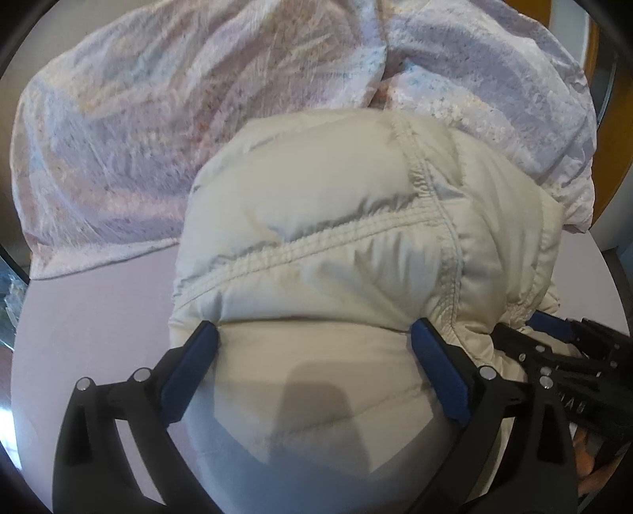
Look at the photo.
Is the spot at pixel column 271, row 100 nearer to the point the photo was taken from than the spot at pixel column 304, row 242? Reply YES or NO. NO
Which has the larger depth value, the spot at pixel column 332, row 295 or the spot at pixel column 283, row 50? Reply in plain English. Of the two, the spot at pixel column 332, row 295 and the spot at pixel column 283, row 50, the farther is the spot at pixel column 283, row 50.
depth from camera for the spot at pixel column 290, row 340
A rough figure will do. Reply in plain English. The camera sees the spot at pixel column 290, row 340 at a depth of 10 cm.
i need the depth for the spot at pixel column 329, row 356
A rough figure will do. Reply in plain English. The spot at pixel column 329, row 356 lies at roughly 10 cm from the camera.
